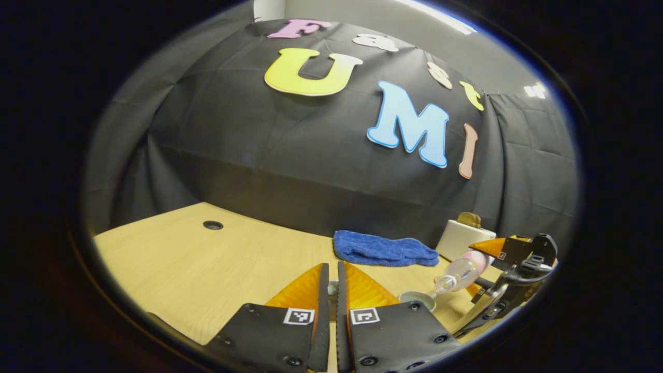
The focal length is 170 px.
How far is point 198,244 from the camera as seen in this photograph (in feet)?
0.781

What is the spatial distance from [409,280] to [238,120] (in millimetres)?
736

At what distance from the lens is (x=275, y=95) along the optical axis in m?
0.452

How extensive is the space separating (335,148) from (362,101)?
0.236 m

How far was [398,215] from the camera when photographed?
0.572 meters

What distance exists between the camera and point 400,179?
21.81 inches

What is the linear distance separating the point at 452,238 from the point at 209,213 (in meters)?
0.881

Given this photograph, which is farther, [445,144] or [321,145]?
[445,144]

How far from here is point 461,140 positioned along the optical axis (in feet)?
1.907

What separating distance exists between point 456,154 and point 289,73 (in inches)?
31.41

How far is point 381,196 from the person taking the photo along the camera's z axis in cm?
55.2

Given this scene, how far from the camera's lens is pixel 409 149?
0.545m

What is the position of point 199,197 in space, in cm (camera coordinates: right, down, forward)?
(-49.5, 2.0, 47.4)

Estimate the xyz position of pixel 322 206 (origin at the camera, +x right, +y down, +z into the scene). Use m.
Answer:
(-0.029, 0.051, 0.530)

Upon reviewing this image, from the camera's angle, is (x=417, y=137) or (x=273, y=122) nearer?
(x=273, y=122)

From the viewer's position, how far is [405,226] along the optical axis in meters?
0.583

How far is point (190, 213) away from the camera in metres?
0.350

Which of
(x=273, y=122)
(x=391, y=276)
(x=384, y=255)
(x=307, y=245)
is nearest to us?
(x=391, y=276)

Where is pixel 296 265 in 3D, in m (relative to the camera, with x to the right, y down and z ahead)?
(-0.073, 0.171, 0.306)

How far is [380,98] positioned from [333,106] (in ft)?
0.640

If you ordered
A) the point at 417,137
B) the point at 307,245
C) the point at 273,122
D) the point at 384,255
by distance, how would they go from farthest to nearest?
the point at 417,137
the point at 273,122
the point at 307,245
the point at 384,255

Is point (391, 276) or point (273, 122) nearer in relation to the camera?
point (391, 276)

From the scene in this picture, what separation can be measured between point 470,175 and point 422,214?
1.256 ft
